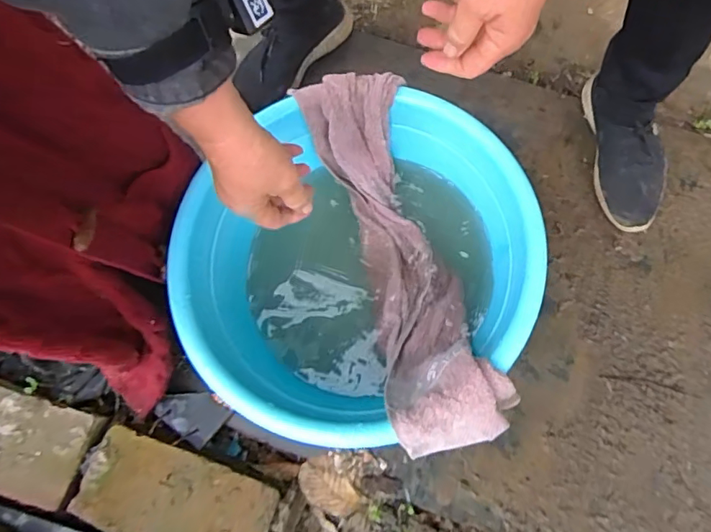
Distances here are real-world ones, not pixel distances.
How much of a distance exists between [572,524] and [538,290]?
12.54 inches

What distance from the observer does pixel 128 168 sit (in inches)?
21.50

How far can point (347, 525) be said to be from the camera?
69.9 cm

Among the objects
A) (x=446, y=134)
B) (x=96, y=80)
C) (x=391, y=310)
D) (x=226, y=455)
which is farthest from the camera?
(x=226, y=455)

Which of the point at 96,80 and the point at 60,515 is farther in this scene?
the point at 60,515

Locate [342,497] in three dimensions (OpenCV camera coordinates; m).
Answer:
(-0.013, 0.295, 0.681)

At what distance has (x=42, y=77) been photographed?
0.430 m

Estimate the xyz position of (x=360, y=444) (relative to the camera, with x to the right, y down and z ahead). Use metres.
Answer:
(0.007, 0.177, 0.523)

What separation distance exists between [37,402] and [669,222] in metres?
0.928

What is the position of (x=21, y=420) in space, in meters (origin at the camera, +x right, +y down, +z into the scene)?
(-0.436, 0.201, 0.745)

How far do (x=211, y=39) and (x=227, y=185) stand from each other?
12.2 cm

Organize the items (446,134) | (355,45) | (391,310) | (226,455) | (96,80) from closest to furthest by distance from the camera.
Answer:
(96,80), (446,134), (391,310), (226,455), (355,45)

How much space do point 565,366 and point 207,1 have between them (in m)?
0.606

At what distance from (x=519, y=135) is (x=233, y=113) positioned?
0.548 meters

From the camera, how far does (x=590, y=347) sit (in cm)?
67.9

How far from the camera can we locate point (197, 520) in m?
0.662

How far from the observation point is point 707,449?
0.628 m

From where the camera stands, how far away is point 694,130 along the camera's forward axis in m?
0.766

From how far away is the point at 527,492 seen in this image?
64.6 cm

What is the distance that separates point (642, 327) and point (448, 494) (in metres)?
0.347

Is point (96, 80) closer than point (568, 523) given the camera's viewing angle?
Yes

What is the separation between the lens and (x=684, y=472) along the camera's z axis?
2.048 feet
